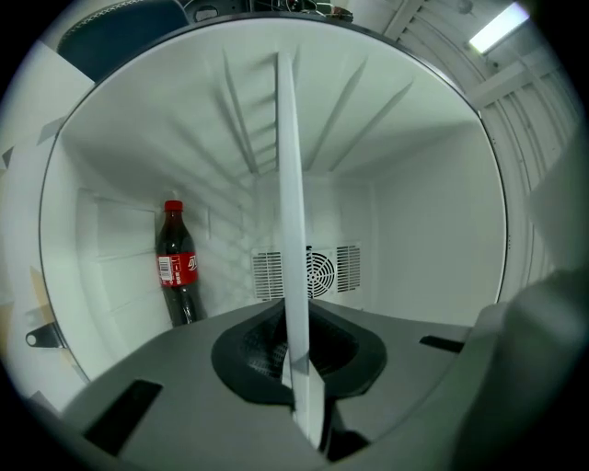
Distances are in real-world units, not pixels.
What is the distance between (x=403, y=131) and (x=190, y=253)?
303 millimetres

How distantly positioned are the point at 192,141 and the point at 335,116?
0.435 ft

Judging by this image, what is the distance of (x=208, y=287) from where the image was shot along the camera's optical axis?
20.9 centimetres

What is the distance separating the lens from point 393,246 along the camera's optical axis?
197mm

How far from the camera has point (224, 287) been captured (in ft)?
0.70

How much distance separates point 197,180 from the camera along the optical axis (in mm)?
186

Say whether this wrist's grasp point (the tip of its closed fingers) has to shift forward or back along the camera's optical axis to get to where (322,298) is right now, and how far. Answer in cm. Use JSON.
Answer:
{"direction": "forward", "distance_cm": 12.0}

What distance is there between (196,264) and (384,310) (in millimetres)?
337

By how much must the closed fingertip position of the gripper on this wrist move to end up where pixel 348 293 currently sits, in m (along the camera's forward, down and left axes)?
(0.128, 0.060, -0.095)

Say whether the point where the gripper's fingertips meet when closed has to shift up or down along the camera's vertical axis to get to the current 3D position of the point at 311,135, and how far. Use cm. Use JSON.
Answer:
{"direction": "up", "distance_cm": 15.0}

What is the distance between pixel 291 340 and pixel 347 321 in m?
0.03

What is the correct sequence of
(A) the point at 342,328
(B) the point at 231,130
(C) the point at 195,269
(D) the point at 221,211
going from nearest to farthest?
(A) the point at 342,328, (B) the point at 231,130, (C) the point at 195,269, (D) the point at 221,211

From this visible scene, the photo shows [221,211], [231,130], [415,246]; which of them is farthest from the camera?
[221,211]

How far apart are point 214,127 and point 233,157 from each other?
2.11 inches

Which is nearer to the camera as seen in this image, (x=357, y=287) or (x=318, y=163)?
(x=318, y=163)

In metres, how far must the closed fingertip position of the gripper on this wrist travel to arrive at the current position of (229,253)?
0.16

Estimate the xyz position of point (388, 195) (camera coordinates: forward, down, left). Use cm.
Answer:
(19.5, -6.2, -15.4)

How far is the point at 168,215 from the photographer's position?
6.55 inches

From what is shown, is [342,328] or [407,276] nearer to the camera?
[342,328]

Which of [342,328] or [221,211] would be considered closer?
[342,328]

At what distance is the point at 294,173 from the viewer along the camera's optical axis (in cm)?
6.7

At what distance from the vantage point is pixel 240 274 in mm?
219

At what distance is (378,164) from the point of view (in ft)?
0.56

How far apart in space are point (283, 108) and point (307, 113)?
0.122 ft

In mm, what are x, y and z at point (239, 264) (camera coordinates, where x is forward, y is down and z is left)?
(219, 51, 88)

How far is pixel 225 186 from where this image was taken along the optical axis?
0.691 feet

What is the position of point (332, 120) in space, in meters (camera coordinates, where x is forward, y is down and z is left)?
(0.097, -0.097, -0.034)
